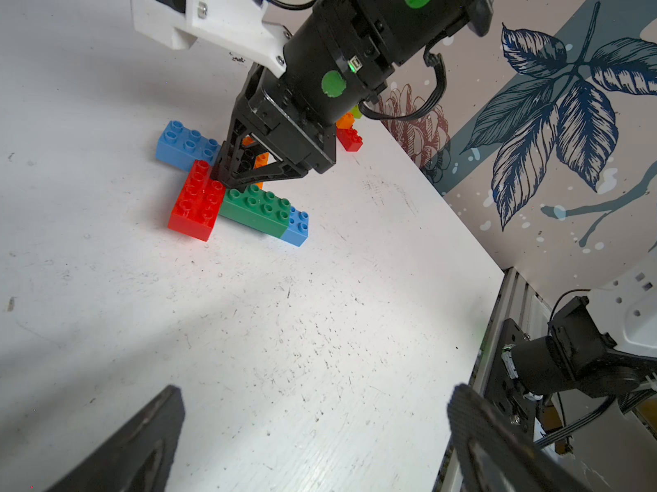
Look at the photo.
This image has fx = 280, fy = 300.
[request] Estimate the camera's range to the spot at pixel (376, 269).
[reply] approximately 370 millimeters
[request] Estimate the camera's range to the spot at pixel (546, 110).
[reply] approximately 537 millimeters
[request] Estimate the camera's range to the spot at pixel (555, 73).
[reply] approximately 511 millimeters
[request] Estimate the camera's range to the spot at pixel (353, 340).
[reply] approximately 287 millimeters
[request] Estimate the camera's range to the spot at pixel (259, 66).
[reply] approximately 184 millimeters
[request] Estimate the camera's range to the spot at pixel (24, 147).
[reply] approximately 198 millimeters
